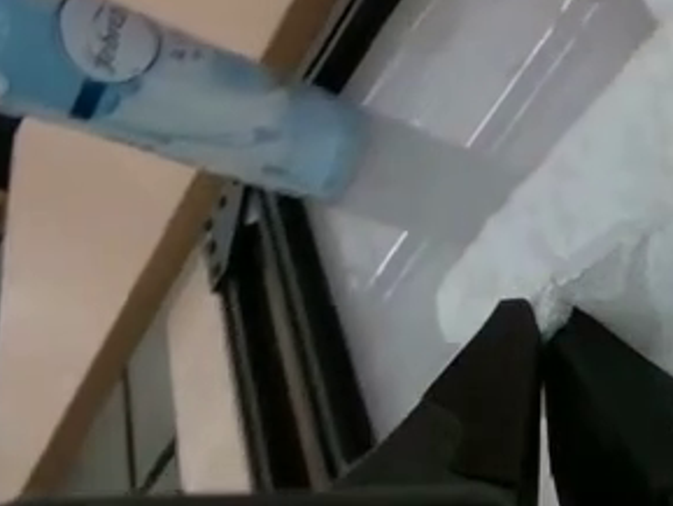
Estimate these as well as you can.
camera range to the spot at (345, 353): 36.3 centimetres.
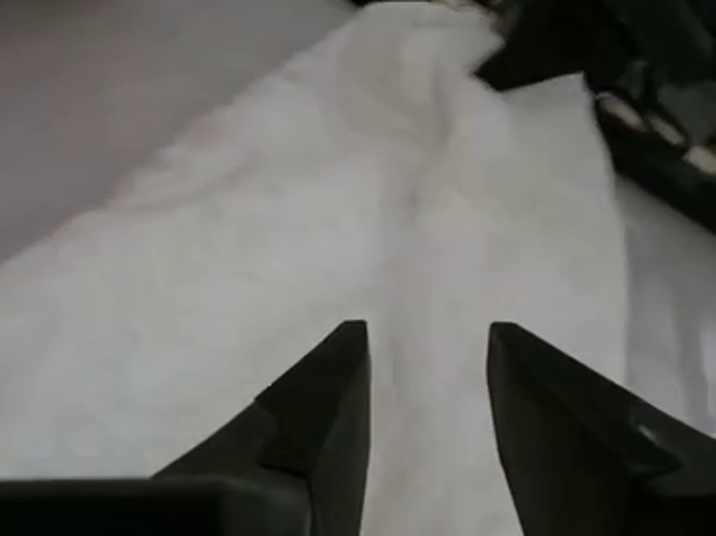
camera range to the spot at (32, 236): 23.1 centimetres.
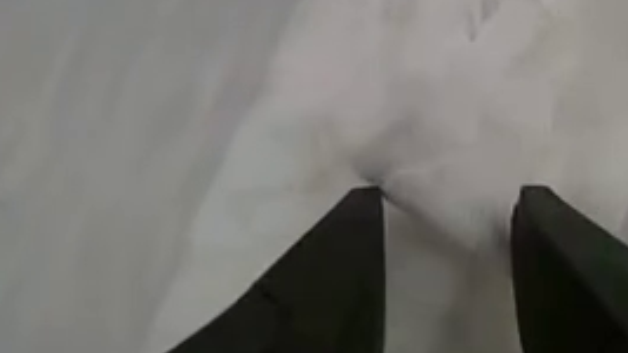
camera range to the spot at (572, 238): 8.5 centimetres.
